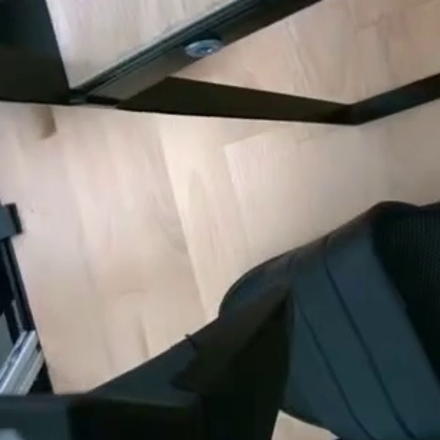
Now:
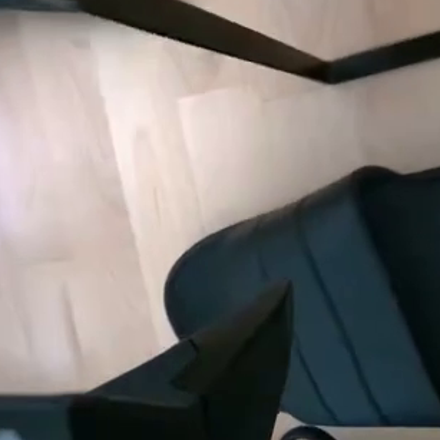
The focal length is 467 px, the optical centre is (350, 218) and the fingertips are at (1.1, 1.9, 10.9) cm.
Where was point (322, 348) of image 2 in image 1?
[351, 370]
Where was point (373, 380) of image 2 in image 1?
[397, 399]
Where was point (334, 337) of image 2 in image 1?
[361, 360]
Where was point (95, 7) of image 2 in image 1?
[135, 104]
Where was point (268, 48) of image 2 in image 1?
[289, 105]
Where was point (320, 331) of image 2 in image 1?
[348, 355]
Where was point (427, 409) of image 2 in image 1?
out of view
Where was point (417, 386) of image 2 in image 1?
[437, 405]
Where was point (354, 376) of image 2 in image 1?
[381, 395]
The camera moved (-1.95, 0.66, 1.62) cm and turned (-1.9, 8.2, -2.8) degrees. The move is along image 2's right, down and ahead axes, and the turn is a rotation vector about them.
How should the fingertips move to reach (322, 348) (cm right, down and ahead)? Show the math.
Same point in image 1: (351, 370)
Lens distortion: small
With the camera's turn undone = (351, 370) rotated by (1.9, -8.2, 2.8) degrees = (277, 353)
Parallax in x = 277 - 322 = -45 px
Pixels from centre = 277 - 350 = -73 px
Depth = (focal length * move right - pixels from centre * move ahead) / parallax = (467 * (-1.95) - (-73) * 1.62) / (-45) = (-910.65 - (-118.26)) / (-45) = -792.39 / (-45) = 17.6 cm
Right of the camera = (x - centre x) * depth / focal length = (322 - 350) * 17.6 / 467 = -1.1 cm
Down from the camera = (y - centre y) * depth / focal length = (348 - 218) * 17.6 / 467 = 4.9 cm
From the fingertips = (right, down, depth) - fingertips = (-1.1, 4.9, 17.6) - (1.1, 1.9, 10.9) = (-2.2, 3.0, 6.7) cm
Between the fingers? no
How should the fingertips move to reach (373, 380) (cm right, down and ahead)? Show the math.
Same point in image 1: (397, 399)
Lens distortion: small
With the camera's turn undone = (397, 399) rotated by (1.9, -8.2, 2.8) degrees = (321, 381)
Parallax in x = 321 - 373 = -52 px
Pixels from centre = 321 - 350 = -29 px
Depth = (focal length * move right - pixels from centre * move ahead) / parallax = (467 * (-1.95) - (-29) * 1.62) / (-52) = (-910.65 - (-46.98)) / (-52) = -863.67 / (-52) = 16.6 cm
Right of the camera = (x - centre x) * depth / focal length = (373 - 350) * 16.6 / 467 = 0.8 cm
Down from the camera = (y - centre y) * depth / focal length = (380 - 218) * 16.6 / 467 = 5.8 cm
From the fingertips = (right, down, depth) - fingertips = (0.8, 5.8, 16.6) - (1.1, 1.9, 10.9) = (-0.3, 3.9, 5.7) cm
Between the fingers? no
